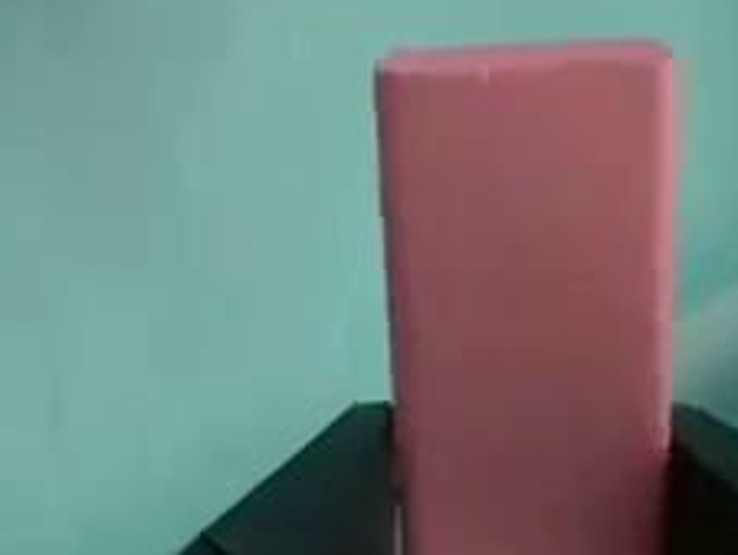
[INFO] measured distance the teal tray located at (18,254) to the upright pink block located at (523,402): 144 millimetres
[INFO] closest between the upright pink block located at (523,402) and the teal tray located at (18,254): the upright pink block
[INFO] the point at (464,543) compared to the point at (168,382), nearer: the point at (464,543)
[INFO] camera-to-point at (4,435) distance: 222 millimetres
